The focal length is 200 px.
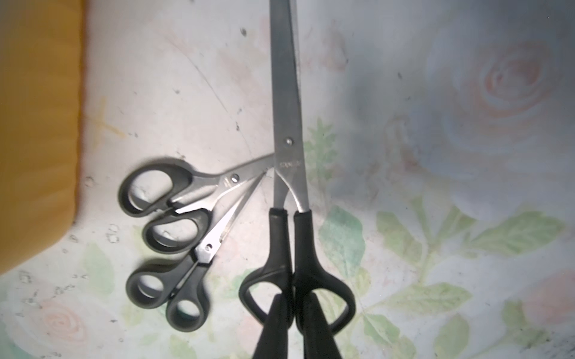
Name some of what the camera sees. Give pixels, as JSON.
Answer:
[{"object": "long scissors", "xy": [287, 155]}]

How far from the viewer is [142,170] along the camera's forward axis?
0.133 m

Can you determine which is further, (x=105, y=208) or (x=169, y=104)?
(x=105, y=208)

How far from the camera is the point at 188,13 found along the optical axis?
0.360 ft

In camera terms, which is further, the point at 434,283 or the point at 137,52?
the point at 434,283

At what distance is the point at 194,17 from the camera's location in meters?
0.110

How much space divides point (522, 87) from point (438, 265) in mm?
110

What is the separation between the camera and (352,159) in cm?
12.7

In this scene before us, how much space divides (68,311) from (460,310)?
321mm

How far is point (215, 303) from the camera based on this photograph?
6.40 inches

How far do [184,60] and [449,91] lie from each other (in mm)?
152

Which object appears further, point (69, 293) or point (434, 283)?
point (69, 293)

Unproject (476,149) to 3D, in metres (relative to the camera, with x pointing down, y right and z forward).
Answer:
(-0.021, 0.112, 0.121)

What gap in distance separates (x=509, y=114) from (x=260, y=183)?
5.94 inches

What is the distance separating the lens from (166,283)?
15.0cm

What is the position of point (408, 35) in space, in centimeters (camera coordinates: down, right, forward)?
(-7.5, 6.3, 10.8)

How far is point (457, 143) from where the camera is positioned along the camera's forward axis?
121 millimetres

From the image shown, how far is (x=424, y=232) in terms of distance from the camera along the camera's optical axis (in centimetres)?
13.7
